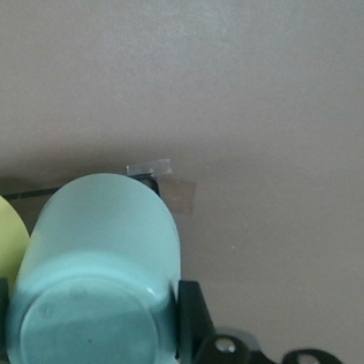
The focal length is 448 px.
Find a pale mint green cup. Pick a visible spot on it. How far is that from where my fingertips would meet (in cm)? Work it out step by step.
Where the fingertips would meet: pixel (95, 302), depth: about 16.4 cm
Pale mint green cup: pixel (100, 264), depth: about 13.4 cm
Forward = object depth - fingertip depth = 13.4 - 16.4 = -3.0 cm
Right of the fingertips: about 0.4 cm
Down from the fingertips: about -2.2 cm
Total distance = sqrt(forward^2 + right^2 + down^2) = sqrt((-3.0)^2 + 0.4^2 + (-2.2)^2) = 3.7 cm
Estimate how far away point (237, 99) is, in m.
0.303
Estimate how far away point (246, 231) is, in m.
0.312
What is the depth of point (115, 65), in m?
0.301
